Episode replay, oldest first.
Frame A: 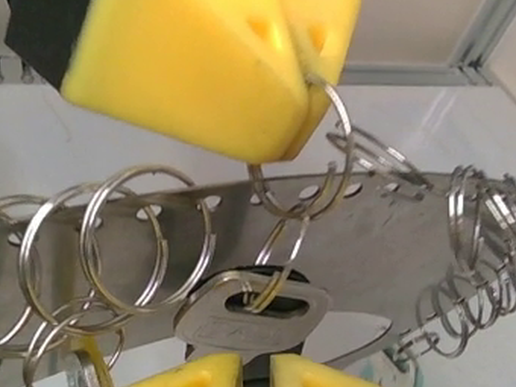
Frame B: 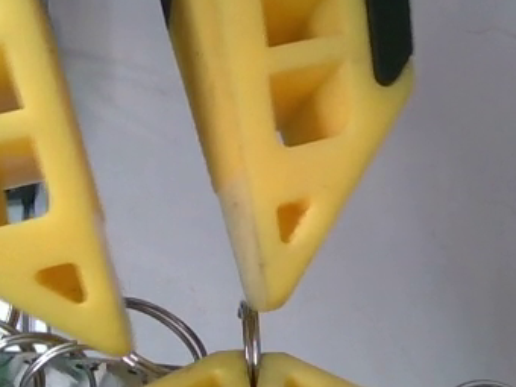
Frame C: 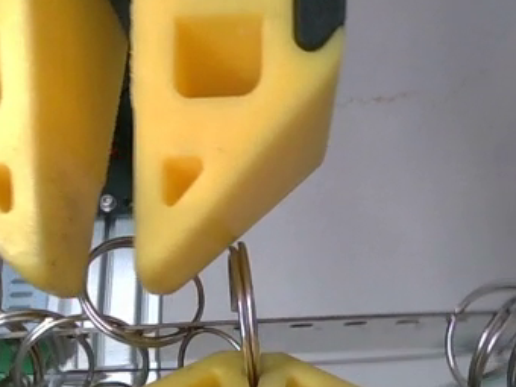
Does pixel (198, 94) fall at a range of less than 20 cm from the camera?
yes
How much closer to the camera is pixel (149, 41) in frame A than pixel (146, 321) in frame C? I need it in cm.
36.9 cm
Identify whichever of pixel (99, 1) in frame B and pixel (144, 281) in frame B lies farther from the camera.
pixel (99, 1) in frame B
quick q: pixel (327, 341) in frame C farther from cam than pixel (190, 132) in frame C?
yes
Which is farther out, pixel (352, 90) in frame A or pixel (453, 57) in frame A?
pixel (453, 57) in frame A
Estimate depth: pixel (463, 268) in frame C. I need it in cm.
47.4 cm
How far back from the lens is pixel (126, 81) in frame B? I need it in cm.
51.6 cm
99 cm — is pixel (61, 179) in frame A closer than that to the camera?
yes
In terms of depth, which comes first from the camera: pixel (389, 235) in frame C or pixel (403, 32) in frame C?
pixel (389, 235) in frame C
